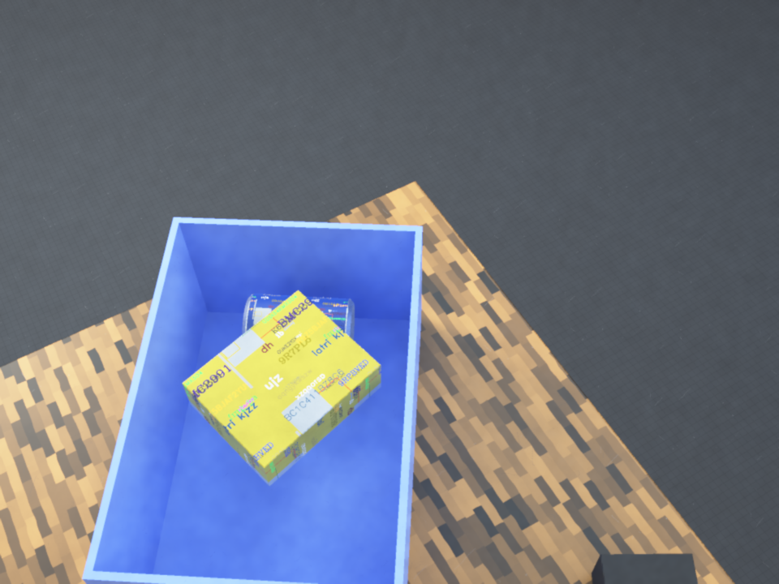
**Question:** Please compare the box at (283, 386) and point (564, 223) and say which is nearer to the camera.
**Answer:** the box at (283, 386)

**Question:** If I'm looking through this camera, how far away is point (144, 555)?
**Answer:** 0.90 m

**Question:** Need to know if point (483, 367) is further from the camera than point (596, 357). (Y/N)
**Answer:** N

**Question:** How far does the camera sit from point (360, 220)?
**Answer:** 1.19 m

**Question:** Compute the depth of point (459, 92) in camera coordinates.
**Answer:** 2.47 m

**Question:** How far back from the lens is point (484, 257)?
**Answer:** 2.16 m

